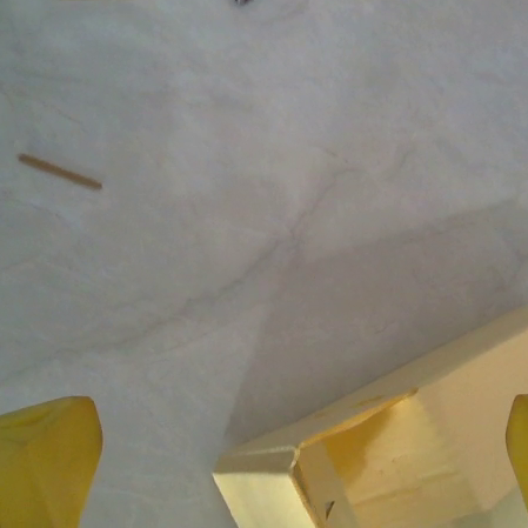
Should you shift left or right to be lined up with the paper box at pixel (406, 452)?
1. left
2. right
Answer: 2
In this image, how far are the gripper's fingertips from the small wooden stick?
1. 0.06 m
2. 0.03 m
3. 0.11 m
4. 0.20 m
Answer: 4
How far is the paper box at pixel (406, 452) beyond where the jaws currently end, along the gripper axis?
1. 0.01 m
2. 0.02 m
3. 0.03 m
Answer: 3
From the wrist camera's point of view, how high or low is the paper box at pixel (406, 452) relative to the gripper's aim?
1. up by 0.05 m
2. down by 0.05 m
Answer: 2
